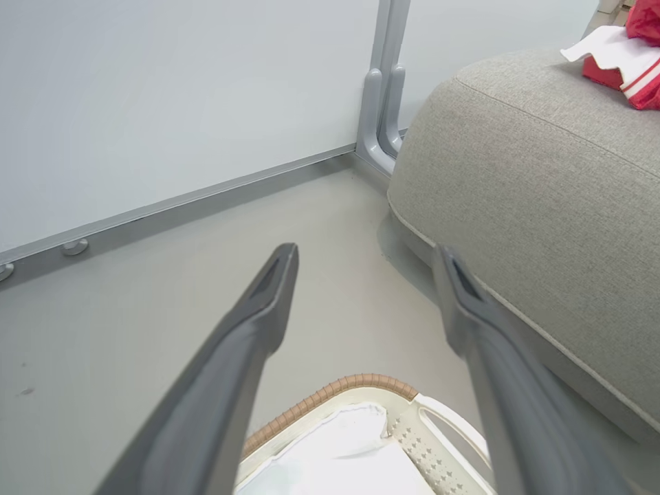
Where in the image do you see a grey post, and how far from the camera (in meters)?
column 384, row 89, 0.681 m

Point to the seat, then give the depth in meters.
column 602, row 240, 0.300 m

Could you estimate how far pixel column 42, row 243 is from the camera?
0.477 m.

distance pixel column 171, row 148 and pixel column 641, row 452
0.783 m.

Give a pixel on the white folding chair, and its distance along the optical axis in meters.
No white folding chair in view.

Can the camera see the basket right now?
Yes.

